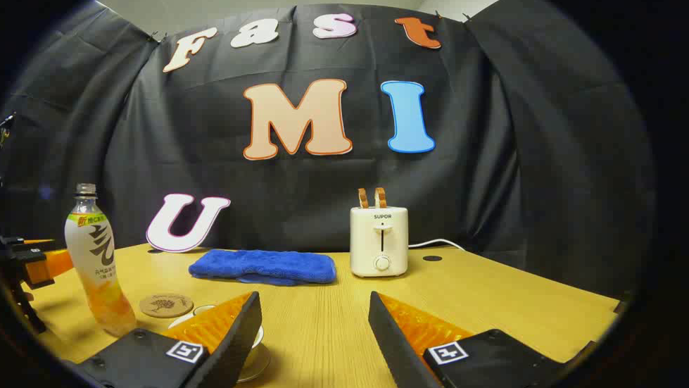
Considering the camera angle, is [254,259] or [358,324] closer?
[358,324]

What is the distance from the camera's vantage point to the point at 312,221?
74.6 cm

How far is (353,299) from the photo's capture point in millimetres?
347

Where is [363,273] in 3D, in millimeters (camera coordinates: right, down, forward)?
(44, 193, 454)

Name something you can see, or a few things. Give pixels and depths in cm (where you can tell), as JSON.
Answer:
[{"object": "table", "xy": [321, 376]}, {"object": "cream toaster", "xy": [380, 242], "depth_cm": 44.9}, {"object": "round brown coaster", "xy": [165, 305], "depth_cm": 22.7}, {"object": "folded blue towel", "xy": [264, 266], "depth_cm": 42.0}, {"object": "bottle", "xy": [96, 258]}]

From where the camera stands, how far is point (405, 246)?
0.455 metres

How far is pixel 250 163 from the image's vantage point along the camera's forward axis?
0.739 meters

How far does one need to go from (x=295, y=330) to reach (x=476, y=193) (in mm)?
704

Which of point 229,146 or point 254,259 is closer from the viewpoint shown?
point 254,259

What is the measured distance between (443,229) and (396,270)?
34.5cm

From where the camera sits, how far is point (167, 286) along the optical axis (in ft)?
1.013

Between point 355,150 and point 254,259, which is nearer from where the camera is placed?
point 254,259

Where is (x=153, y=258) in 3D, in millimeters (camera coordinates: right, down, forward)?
(-570, 218, 467)

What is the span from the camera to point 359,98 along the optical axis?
0.745m

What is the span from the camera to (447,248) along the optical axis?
2.215 feet

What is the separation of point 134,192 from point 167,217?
0.307 m

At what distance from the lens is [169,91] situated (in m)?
0.741

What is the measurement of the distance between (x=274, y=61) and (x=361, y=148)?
0.572m
